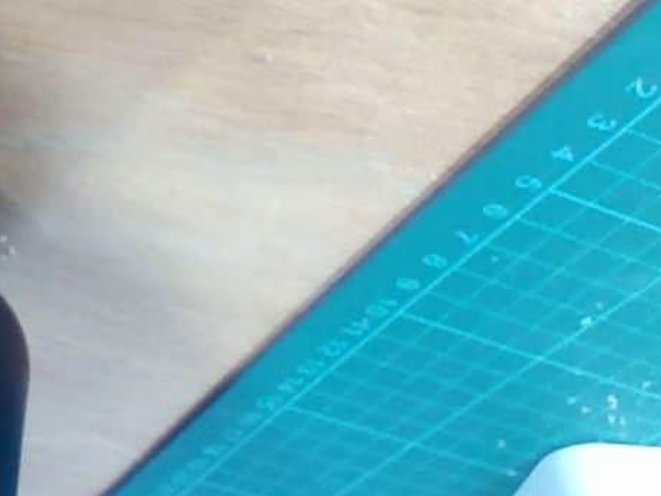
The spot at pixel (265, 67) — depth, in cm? Approx. 29.2 centimetres.
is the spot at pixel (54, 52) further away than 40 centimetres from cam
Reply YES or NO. NO.
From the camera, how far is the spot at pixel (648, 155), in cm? Approx. 32.6 centimetres.
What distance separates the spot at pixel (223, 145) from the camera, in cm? Approx. 31.4 centimetres.
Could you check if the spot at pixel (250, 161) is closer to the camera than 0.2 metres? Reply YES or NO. NO.
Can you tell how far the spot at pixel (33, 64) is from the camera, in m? Approx. 0.283 metres.
